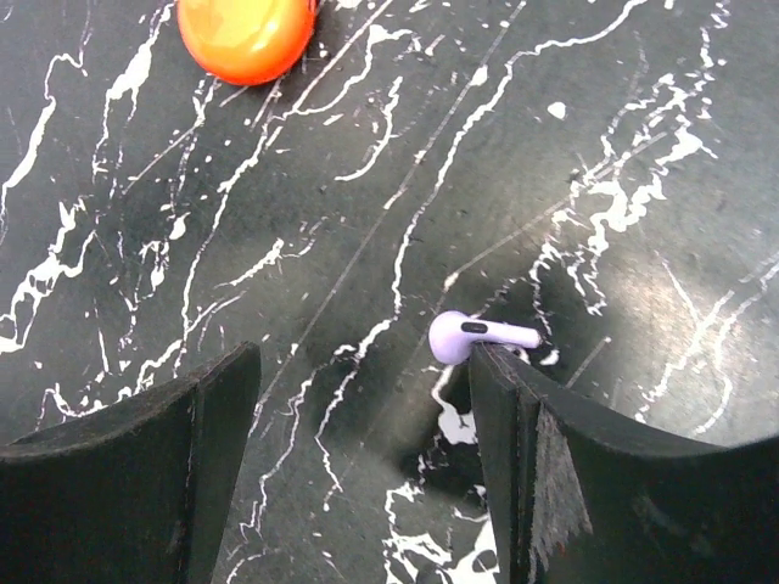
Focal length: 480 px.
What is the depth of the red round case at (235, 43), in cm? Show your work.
Real span ≈ 4.4 cm
Edge pixels: (184, 43), (308, 43)
Span in the image = 308 − 184 = 124 px
Distance = focal length × real span / span in the image = 480 × 4.4 / 124 = 17.0 cm
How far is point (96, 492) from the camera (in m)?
0.06
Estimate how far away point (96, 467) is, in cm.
6.3
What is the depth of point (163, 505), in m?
0.08
